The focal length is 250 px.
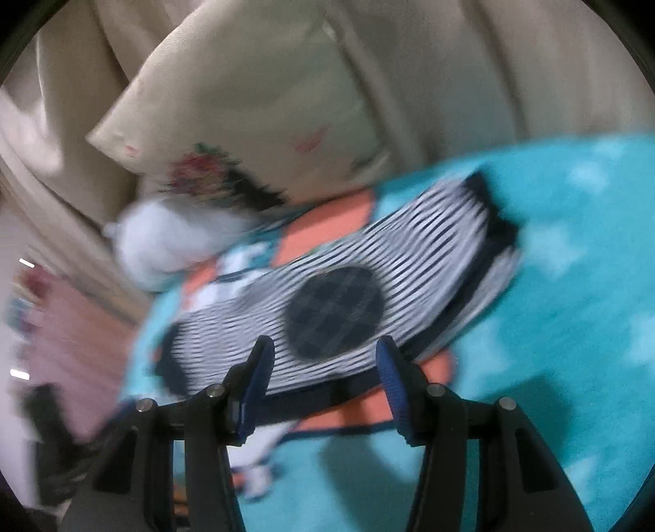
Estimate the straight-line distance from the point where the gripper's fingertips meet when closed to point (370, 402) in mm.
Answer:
63

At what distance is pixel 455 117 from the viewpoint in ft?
0.689

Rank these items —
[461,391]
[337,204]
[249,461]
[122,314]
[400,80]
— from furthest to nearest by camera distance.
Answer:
[122,314] → [337,204] → [400,80] → [249,461] → [461,391]

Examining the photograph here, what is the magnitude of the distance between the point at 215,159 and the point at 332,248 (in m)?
0.158

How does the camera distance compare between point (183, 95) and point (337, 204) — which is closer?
point (183, 95)

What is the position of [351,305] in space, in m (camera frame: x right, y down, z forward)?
(0.021, 0.024, 0.201)

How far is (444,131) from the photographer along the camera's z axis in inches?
9.11

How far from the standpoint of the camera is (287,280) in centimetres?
25.8

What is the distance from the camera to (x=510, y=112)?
0.174 metres

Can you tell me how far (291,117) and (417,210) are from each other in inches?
5.53

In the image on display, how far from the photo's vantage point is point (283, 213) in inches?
13.70

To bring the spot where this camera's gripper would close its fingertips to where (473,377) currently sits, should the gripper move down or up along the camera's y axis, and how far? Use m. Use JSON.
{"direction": "down", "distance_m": 0.027}

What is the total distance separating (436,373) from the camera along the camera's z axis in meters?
0.143

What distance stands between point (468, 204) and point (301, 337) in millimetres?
169

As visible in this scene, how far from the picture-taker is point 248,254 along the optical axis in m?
0.364

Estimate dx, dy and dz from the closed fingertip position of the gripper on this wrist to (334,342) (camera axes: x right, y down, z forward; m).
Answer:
(0.006, 0.016, 0.062)

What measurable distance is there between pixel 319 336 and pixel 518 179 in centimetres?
23.6

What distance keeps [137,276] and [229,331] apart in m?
0.396

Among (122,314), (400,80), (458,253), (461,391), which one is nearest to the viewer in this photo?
(461,391)

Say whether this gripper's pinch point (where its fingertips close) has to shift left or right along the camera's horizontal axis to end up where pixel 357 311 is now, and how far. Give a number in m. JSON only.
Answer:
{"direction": "right", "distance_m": 0.024}

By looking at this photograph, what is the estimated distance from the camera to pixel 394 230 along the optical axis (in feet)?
0.661

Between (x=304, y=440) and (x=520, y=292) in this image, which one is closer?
(x=520, y=292)

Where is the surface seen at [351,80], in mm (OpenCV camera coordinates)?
(24, -179, 180)

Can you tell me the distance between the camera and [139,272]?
458 mm

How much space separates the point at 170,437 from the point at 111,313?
207.9 centimetres

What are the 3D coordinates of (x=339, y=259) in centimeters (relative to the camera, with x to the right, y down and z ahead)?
(1.3, -1.5, 23.3)
